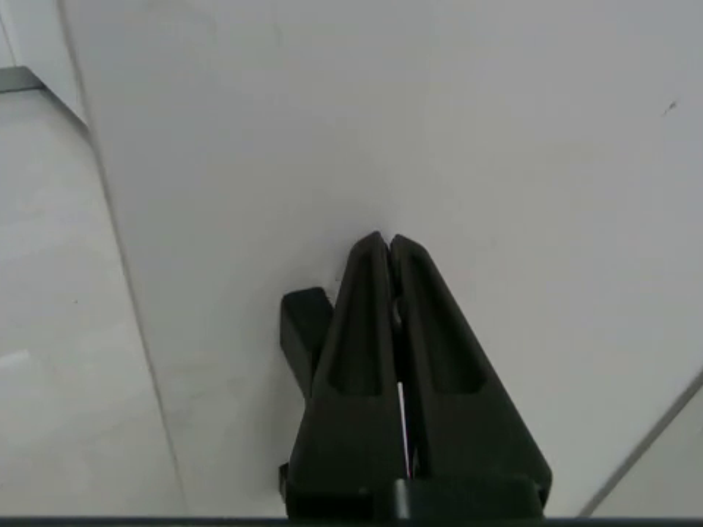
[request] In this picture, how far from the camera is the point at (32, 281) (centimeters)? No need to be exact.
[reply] Approximately 108 cm.
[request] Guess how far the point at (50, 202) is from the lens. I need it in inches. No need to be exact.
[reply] Looks like 52 in.
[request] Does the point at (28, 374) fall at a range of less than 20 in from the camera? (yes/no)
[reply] no
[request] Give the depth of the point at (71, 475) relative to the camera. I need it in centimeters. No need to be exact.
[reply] Close to 75 cm.
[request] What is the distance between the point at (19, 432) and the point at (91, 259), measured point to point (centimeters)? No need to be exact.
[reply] The distance is about 47 cm.
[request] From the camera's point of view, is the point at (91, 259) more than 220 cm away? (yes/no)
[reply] no
